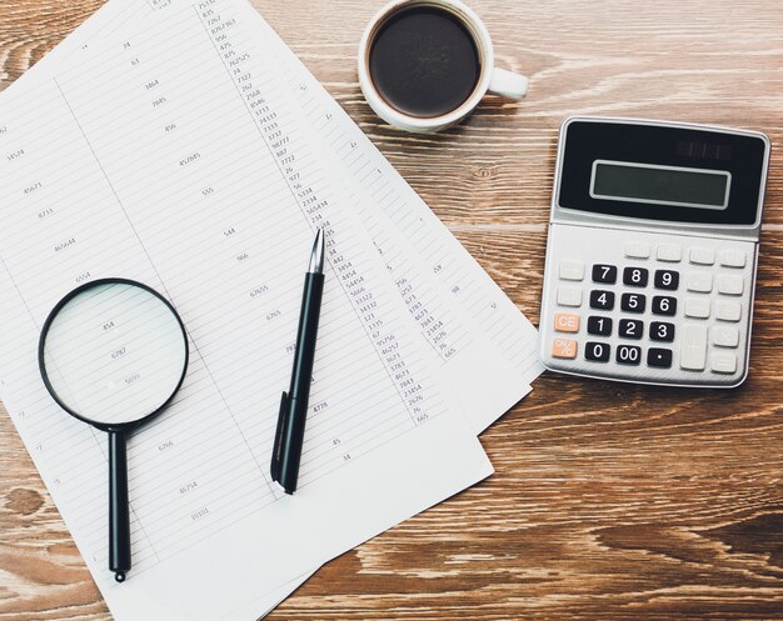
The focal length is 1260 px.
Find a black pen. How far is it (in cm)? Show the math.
Location: (300, 376)
Edge pixels: (285, 491), (320, 229)
Apparent size = sqrt((320 - 285)^2 + (491 - 229)^2) = 264 px
Real size ≈ 14.0 cm
Depth = focal length * real size / apparent size = 1260 * 14.0 / 264 = 66.8 cm
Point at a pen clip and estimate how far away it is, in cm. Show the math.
Location: (279, 439)
Edge pixels: (273, 480), (285, 392)
Apparent size = sqrt((285 - 273)^2 + (480 - 392)^2) = 89 px
Real size ≈ 4.7 cm
Depth = focal length * real size / apparent size = 1260 * 4.7 / 89 = 66.5 cm
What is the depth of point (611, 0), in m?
0.681
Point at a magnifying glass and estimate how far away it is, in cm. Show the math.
Location: (113, 374)
Edge pixels: (110, 279), (120, 581)
Apparent size = sqrt((120 - 110)^2 + (581 - 279)^2) = 302 px
Real size ≈ 16.0 cm
Depth = focal length * real size / apparent size = 1260 * 16.0 / 302 = 66.8 cm
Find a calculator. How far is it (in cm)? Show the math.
Location: (652, 251)
Edge pixels: (639, 381), (667, 124)
Apparent size = sqrt((667 - 639)^2 + (381 - 124)^2) = 259 px
Real size ≈ 13.8 cm
Depth = focal length * real size / apparent size = 1260 * 13.8 / 259 = 67.1 cm
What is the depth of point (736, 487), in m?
0.686
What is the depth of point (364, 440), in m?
0.677
